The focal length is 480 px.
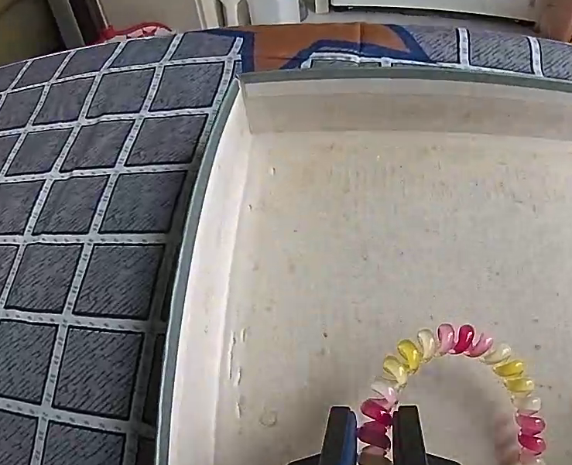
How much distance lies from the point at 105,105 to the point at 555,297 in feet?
0.83

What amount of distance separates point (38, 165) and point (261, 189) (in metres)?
0.14

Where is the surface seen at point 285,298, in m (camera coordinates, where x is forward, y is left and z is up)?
(0.175, 0.000, -0.024)

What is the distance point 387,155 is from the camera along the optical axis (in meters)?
0.21

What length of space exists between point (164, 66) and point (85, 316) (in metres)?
0.16

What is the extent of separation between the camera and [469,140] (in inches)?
8.11

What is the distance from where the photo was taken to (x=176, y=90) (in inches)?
10.14

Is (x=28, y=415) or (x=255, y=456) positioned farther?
(x=28, y=415)

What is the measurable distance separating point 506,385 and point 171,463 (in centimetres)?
10.7

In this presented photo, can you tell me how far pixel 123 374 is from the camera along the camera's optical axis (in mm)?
169

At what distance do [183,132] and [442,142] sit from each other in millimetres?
127

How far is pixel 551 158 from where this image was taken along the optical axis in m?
0.20

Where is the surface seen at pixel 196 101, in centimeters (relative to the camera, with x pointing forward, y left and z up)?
(25.0, 5.0, 7.1)

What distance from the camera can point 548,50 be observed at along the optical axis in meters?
0.24

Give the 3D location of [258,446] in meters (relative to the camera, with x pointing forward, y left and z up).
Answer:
(0.146, 0.011, -0.069)

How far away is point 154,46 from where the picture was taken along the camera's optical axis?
11.22 inches

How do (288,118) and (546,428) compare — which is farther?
(288,118)

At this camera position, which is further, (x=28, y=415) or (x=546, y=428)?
(x=28, y=415)

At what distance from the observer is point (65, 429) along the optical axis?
161 millimetres

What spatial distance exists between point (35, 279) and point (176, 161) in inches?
3.44

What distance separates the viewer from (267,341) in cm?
16.6

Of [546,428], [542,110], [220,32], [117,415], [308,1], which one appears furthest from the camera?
[308,1]

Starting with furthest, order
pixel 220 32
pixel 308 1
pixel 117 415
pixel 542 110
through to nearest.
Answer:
pixel 308 1 > pixel 220 32 > pixel 542 110 > pixel 117 415
